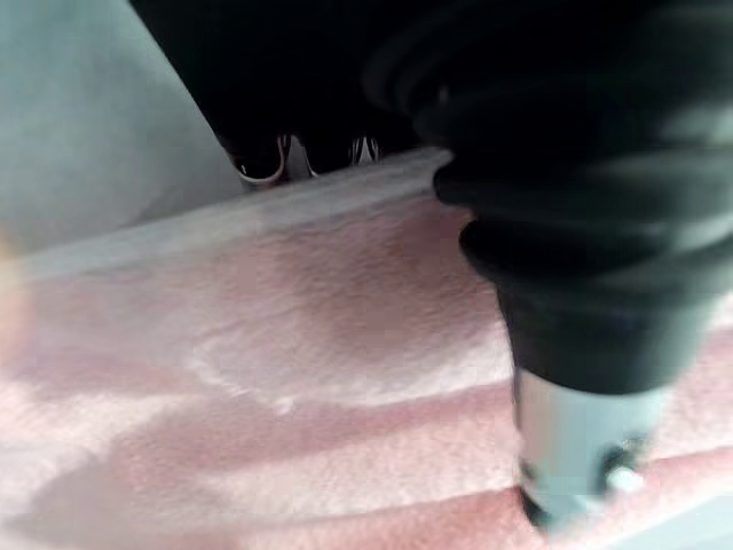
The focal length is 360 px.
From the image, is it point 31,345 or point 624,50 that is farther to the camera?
point 31,345

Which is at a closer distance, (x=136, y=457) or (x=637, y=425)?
(x=637, y=425)

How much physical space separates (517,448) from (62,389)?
145 mm

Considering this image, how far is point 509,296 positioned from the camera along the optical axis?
0.221 feet

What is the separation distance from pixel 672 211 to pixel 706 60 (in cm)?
1.7

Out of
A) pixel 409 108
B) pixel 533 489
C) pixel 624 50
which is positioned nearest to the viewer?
pixel 624 50

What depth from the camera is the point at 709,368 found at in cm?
11.7

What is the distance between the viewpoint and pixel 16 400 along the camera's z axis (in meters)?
0.12

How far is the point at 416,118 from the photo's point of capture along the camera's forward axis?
68 millimetres

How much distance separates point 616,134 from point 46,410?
0.17 meters

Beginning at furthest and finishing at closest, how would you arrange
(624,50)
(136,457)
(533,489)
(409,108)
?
(136,457) → (533,489) → (409,108) → (624,50)

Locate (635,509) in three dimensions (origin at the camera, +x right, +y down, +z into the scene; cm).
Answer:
(8.6, 7.0, 11.8)

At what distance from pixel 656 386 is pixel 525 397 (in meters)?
0.03

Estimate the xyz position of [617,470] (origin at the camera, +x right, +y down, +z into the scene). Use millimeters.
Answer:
(51, 37, 76)

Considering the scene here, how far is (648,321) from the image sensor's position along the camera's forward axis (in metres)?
0.06

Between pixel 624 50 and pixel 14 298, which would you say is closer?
pixel 624 50

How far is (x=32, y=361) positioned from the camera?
114mm

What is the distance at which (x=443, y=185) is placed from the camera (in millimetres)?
84

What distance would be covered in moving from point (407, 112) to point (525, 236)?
0.103ft

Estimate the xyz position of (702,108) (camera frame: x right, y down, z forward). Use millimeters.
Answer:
(38, -22, 42)

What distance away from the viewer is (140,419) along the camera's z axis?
121 mm

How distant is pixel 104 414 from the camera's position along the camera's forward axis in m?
0.12

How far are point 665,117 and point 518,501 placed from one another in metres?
0.10
